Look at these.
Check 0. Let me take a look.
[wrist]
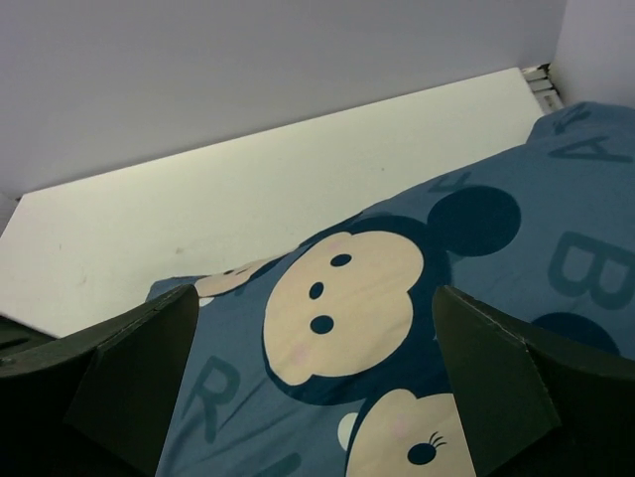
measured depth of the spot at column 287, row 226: 61 cm
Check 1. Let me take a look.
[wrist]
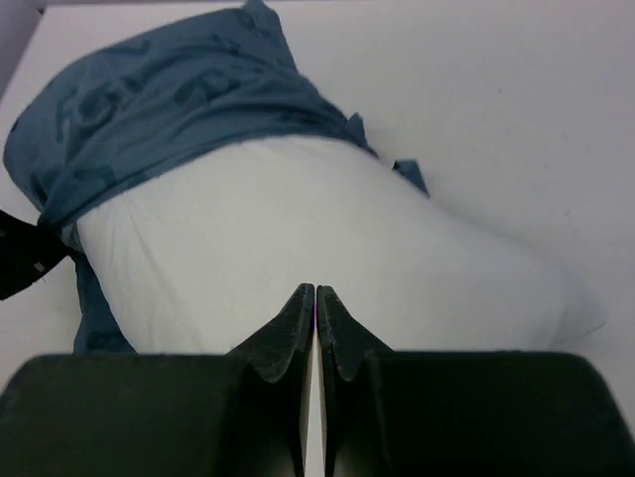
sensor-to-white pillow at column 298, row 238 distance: 35 cm
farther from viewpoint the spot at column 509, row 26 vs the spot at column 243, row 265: The spot at column 509, row 26
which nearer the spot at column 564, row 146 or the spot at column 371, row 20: The spot at column 564, row 146
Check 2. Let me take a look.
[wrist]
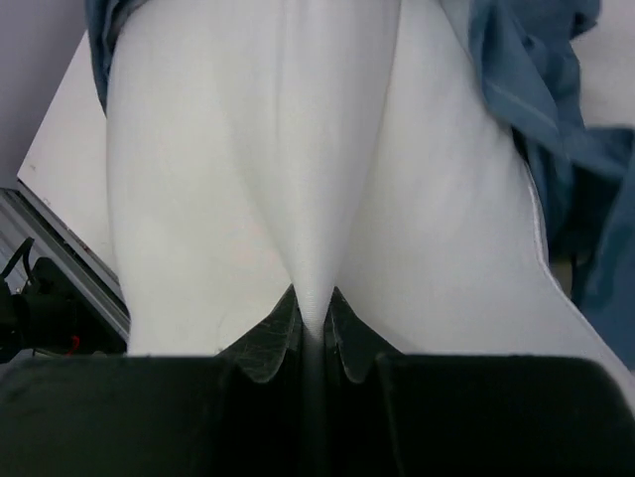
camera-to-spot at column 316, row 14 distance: 21 cm
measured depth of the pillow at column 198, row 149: 23 cm
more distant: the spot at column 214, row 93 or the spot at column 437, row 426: The spot at column 214, row 93
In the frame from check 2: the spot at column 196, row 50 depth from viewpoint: 24 cm
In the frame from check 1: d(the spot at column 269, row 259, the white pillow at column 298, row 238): 3 cm
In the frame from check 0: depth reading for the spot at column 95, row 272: 69 cm
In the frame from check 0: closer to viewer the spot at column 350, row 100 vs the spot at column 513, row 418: The spot at column 513, row 418
